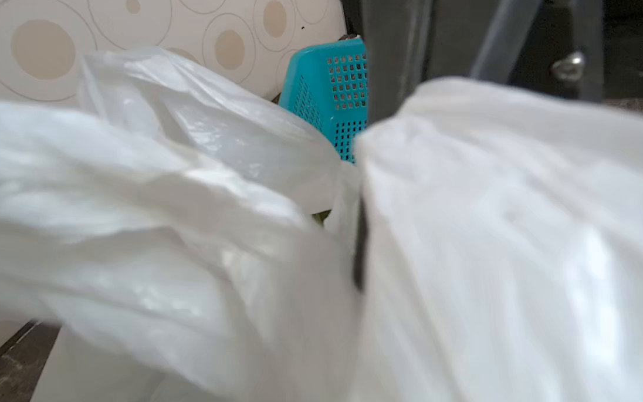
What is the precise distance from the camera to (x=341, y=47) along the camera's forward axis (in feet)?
1.90

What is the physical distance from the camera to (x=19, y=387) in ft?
1.51

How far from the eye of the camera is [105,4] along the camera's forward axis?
20.12 inches

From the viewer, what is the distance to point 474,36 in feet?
0.19

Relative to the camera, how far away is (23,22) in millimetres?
460

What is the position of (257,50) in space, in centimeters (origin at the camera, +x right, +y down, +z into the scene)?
(-10.6, -24.7, 70.7)

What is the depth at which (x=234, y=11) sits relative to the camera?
64.8 centimetres

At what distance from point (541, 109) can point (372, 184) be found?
0.068 feet

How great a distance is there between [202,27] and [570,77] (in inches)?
24.46

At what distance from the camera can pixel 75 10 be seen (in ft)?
1.61

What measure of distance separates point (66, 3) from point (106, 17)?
0.04 meters

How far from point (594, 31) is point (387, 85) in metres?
0.05

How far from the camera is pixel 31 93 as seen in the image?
485 mm

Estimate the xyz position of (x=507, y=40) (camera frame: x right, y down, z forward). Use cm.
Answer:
(3.1, -2.5, 5.9)
